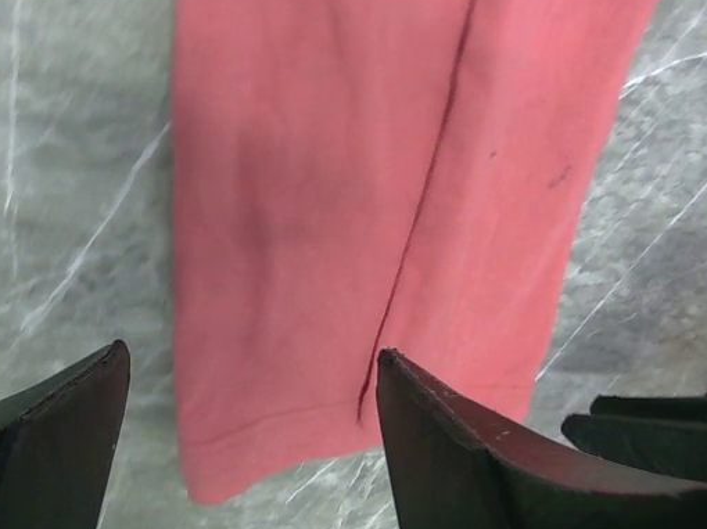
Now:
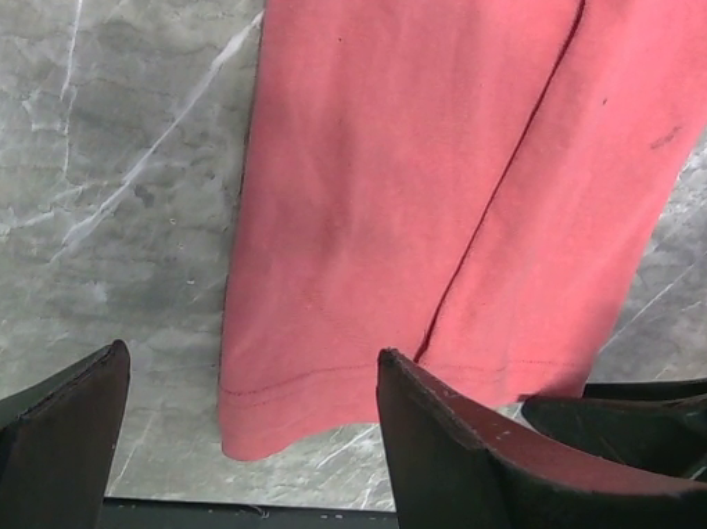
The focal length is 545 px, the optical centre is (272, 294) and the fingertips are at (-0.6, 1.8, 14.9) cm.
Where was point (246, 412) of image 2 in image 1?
[207, 459]
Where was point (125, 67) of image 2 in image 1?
[57, 181]
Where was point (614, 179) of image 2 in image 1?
[520, 217]
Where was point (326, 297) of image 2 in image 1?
[265, 350]
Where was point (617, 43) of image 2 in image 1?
[492, 109]
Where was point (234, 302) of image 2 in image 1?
[181, 362]
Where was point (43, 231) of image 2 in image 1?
[2, 322]
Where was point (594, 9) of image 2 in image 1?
[463, 82]
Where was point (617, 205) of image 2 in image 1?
[528, 239]
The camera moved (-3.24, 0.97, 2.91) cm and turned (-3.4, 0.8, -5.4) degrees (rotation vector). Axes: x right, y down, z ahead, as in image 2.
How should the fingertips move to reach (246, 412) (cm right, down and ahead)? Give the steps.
Match in image 1: (207, 459)
Lens distortion: small
Without the rotation = (207, 459) rotated by (3.4, -0.8, 5.4) degrees = (187, 418)
Disparity in x = 187 − 246 = -59 px
Pixels from centre = 187 − 272 = -85 px
Depth = (focal length × move right − pixels from centre × move ahead) / disparity = (545 × (-3.24) − (-85) × 2.91) / (-59) = (-1765.8 − (-247.35)) / (-59) = -1518.45 / (-59) = 25.7 cm
Right of the camera = (x − centre x) × depth / focal length = (246 − 272) × 25.7 / 545 = -1.2 cm
Down from the camera = (y − centre y) × depth / focal length = (412 − 294) × 25.7 / 545 = 5.6 cm
From the fingertips = (right, down, depth) − fingertips = (-1.2, 5.6, 25.7) − (-0.6, 1.8, 14.9) = (-0.6, 3.8, 10.8) cm
Would closing now pinch that exact spot? no
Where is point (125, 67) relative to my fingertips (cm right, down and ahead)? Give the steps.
Match in image 1: (57, 181)
Lens distortion: small
Without the rotation = (57, 181) rotated by (3.4, -0.8, 5.4) degrees = (58, 125)
Disparity in x = 58 − 125 = -67 px
Pixels from centre = 58 − 272 = -214 px
Depth = (focal length × move right − pixels from centre × move ahead) / disparity = (545 × (-3.24) − (-214) × 2.91) / (-67) = (-1765.8 − (-622.74)) / (-67) = -1143.06 / (-67) = 17.1 cm
Right of the camera = (x − centre x) × depth / focal length = (125 − 272) × 17.1 / 545 = -4.6 cm
Down from the camera = (y − centre y) × depth / focal length = (67 − 294) × 17.1 / 545 = -7.1 cm
From the fingertips = (right, down, depth) − fingertips = (-4.6, -7.1, 17.1) − (-0.6, 1.8, 14.9) = (-4.0, -8.9, 2.2) cm
Would closing now pinch that exact spot? no
